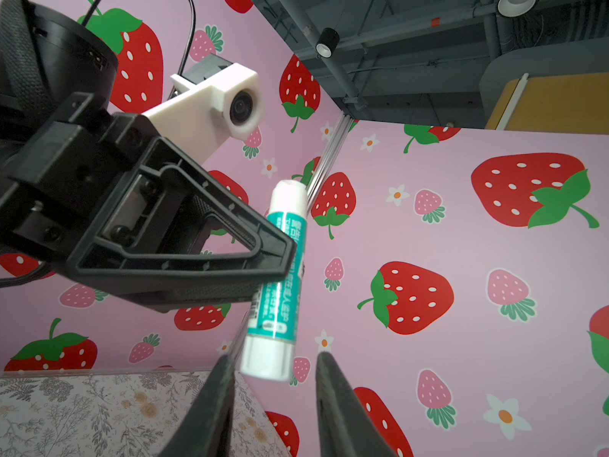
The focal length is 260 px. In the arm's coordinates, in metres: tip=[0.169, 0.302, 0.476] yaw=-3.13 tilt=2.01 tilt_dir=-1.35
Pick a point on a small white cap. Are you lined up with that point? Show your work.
Small white cap: at (266, 362)
Going straight down, the gripper lands at: (274, 371)
Offset right in the picture ≈ -0.005 m
Offset up in the picture ≈ -0.008 m (measured parallel to the ground, though from here the point appears above the landing spot)
Picture right, in the arm's axes = (cos(yaw), sin(yaw)) = (cos(-3.13), sin(-3.13)) = (-1.000, -0.012)
Picture up, in the arm's axes = (-sin(yaw), cos(yaw)) = (0.012, -1.000)
Move = offset right × picture right + offset up × picture up = -0.005 × (-1.000, -0.012) + (-0.008) × (0.012, -1.000) = (0.005, 0.008) m
Goal = tip + move = (0.169, 0.302) + (0.005, 0.008) = (0.174, 0.310) m
Length of the move = √(0.005² + 0.008²) = 0.009 m
Lined up (within 0.02 m)? 0.009 < 0.02, so yes
